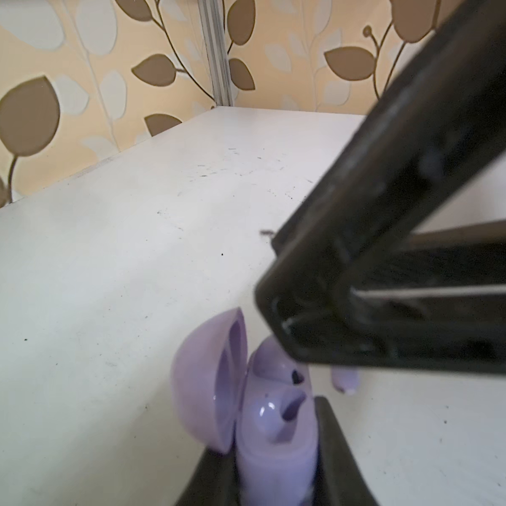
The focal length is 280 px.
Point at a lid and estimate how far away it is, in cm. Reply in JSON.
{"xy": [209, 366], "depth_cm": 7.0}
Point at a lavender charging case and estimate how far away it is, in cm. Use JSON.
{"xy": [243, 403], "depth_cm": 7.6}
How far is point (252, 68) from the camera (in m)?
0.69
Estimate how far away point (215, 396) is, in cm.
6.6
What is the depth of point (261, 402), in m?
0.08
